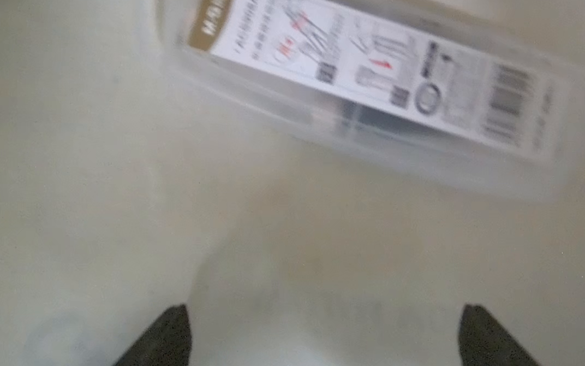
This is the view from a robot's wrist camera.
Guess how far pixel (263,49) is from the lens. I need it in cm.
about 10.3 centimetres
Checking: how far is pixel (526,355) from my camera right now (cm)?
about 7.9 centimetres
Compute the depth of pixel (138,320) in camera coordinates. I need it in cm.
about 13.5 centimetres
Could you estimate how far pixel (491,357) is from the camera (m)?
about 0.083 metres
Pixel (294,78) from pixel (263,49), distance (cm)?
about 1.2 centimetres
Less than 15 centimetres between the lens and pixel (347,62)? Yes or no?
yes
